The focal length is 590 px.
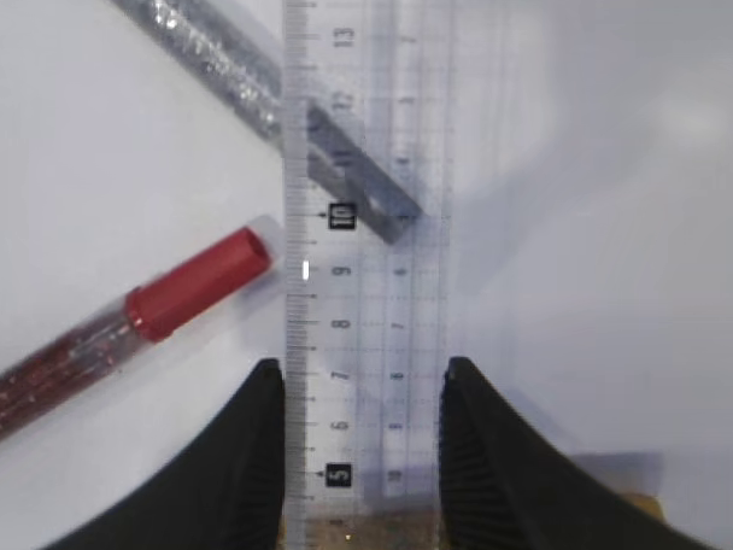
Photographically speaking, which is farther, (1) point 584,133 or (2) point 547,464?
(1) point 584,133

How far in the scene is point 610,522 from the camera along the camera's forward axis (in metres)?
0.067

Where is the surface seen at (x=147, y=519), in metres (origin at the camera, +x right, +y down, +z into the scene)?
(-0.025, 0.027, 0.068)

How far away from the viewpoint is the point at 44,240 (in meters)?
0.148

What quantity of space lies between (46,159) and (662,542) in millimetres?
147

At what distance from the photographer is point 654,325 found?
147 mm

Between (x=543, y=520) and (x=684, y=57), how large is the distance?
11.5 cm

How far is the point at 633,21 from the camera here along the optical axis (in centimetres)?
13.3

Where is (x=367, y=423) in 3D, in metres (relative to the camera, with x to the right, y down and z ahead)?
(0.000, 0.027, 0.107)

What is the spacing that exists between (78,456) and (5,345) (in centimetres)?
3.5

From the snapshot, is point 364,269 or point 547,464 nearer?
point 547,464

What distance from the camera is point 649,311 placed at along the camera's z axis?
146 mm

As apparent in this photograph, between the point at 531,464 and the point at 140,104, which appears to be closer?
the point at 531,464

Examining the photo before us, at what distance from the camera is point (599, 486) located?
0.076 meters

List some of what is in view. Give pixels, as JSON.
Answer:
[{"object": "clear ruler", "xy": [365, 226]}]

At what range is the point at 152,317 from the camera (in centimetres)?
13.7

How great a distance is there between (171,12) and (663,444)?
0.510 feet

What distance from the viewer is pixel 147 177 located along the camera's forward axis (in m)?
0.144
